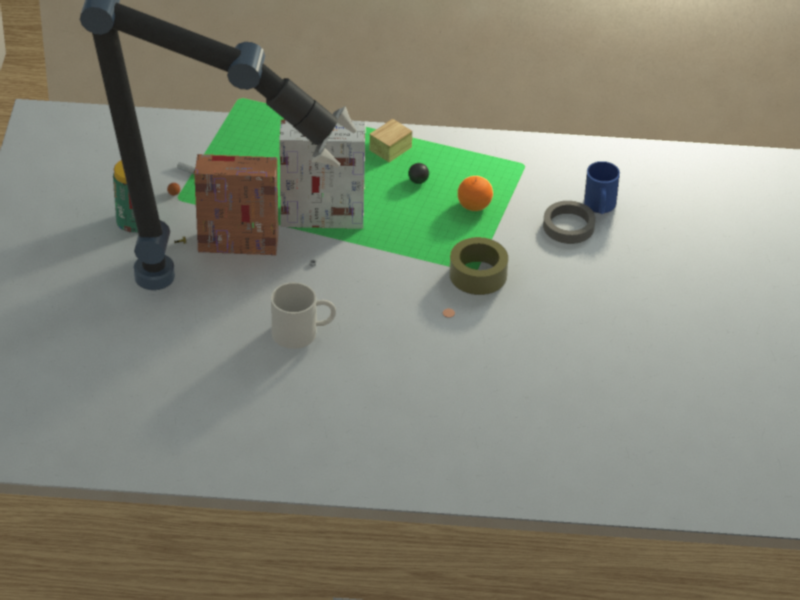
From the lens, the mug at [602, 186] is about 4.72 m away.
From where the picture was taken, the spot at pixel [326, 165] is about 4.61 m away.
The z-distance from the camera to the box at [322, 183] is 4.64 m.
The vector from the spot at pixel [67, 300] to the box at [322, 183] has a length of 0.53 m.
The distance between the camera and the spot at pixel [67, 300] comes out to 4.55 m.
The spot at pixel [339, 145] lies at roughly 4.57 m from the camera.
